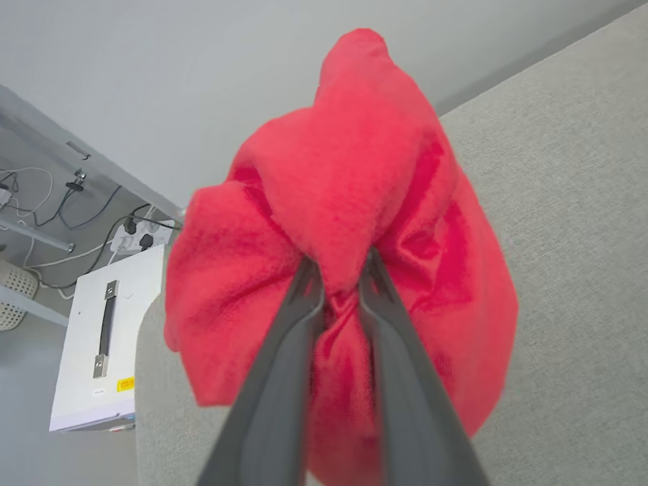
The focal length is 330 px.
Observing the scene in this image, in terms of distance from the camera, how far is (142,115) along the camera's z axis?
0.45 meters

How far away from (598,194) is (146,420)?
48.5 centimetres

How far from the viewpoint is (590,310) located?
9.25 inches

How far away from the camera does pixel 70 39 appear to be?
35.3 cm

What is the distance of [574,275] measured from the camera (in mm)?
248

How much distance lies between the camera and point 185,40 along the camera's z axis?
15.44 inches

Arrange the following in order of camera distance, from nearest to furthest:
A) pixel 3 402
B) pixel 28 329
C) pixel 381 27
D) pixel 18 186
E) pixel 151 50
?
pixel 151 50 → pixel 381 27 → pixel 3 402 → pixel 28 329 → pixel 18 186

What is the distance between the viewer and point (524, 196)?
288 millimetres

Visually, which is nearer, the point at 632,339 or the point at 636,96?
the point at 632,339

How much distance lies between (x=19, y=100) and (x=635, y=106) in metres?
0.68

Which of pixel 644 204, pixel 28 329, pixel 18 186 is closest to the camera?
pixel 644 204

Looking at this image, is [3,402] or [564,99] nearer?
[564,99]

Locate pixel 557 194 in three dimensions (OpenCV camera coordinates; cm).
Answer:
(20.3, -4.2, 27.8)

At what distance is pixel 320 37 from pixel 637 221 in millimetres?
412

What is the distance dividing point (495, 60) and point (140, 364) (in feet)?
2.31

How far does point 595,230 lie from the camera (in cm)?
25.5

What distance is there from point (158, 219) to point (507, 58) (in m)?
0.96

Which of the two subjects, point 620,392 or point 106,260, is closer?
point 620,392

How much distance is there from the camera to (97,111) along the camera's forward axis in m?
0.43

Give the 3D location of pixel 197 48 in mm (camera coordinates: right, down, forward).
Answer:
(-159, -245, 403)

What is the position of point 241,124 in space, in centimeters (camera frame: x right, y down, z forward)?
(-12.9, -18.7, 51.4)

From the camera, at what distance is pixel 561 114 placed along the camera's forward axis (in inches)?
12.43

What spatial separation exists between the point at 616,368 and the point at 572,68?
1.030 feet
